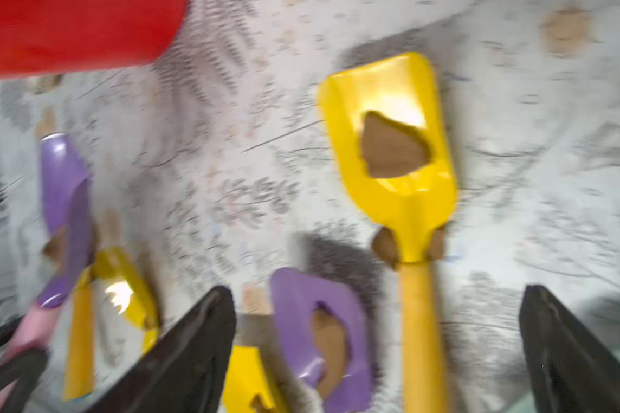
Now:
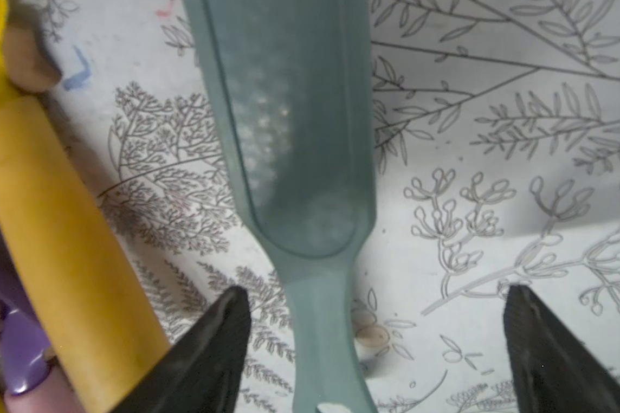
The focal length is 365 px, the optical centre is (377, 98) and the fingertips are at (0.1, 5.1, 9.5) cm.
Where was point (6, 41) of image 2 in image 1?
[434, 234]
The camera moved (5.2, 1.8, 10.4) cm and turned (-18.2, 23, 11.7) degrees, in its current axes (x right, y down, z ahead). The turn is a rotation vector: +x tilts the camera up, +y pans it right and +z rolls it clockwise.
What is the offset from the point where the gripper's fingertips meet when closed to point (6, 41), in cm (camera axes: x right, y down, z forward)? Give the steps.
Same point in image 1: (434, 234)
Lens distortion: small
Corrected for the turn = (434, 234) rotated by (18.2, -23, -11.7) degrees = (300, 114)
Disparity in x = 300 - 6 = 294 px
Pixels from centre = 300 - 377 = -77 px
Depth = (focal length * move right - pixels from centre * move ahead) / disparity = (365 * 5.2 - (-77) * 10.4) / 294 = (1898 - (-800.8)) / 294 = 2698.8 / 294 = 9.2 cm
Right of the camera ~ -9.4 cm
Down from the camera ~ -1.3 cm
From the fingertips = (right, down, depth) - fingertips = (-9.4, -1.3, 9.2) - (0.1, 5.1, 9.5) = (-9.5, -6.4, -0.3) cm
Is that point where the fingertips would close? no
